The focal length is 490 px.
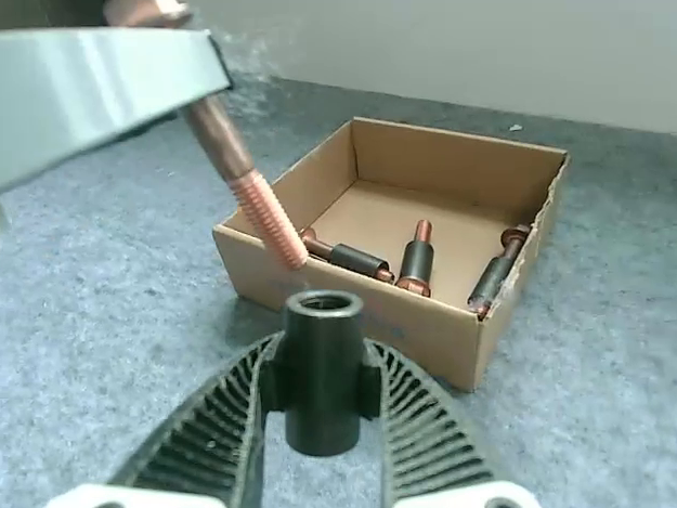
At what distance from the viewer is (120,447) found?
230mm

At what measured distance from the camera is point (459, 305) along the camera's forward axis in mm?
271

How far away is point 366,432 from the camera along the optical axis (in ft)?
0.723

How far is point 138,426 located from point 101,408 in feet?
0.083

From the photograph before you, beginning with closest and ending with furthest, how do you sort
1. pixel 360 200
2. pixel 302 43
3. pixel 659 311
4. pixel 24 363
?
1. pixel 659 311
2. pixel 24 363
3. pixel 360 200
4. pixel 302 43

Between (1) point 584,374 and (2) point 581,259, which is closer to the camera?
(1) point 584,374

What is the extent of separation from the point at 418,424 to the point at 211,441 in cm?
3.8

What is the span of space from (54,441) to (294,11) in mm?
452

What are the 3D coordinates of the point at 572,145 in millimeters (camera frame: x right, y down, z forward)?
(187, -87, 387)

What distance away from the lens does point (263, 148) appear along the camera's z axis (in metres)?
0.445

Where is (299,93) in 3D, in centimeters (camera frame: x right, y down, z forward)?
(-4.2, -17.4, 53.4)

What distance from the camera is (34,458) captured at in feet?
0.758

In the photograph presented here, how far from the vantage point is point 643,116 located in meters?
0.389

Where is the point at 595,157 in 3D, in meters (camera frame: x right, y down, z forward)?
(0.197, -0.074, 0.371)

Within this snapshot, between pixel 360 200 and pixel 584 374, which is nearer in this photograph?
pixel 584 374

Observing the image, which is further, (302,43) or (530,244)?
(302,43)

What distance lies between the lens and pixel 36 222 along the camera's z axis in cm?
39.4

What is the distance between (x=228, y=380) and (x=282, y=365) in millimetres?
14

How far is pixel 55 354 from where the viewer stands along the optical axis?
0.280 m

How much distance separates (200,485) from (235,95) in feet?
1.716

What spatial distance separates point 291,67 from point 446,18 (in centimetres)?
19.8

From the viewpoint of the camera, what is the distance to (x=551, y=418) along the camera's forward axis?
0.699 feet

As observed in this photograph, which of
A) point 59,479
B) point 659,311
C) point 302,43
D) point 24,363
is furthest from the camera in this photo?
point 302,43
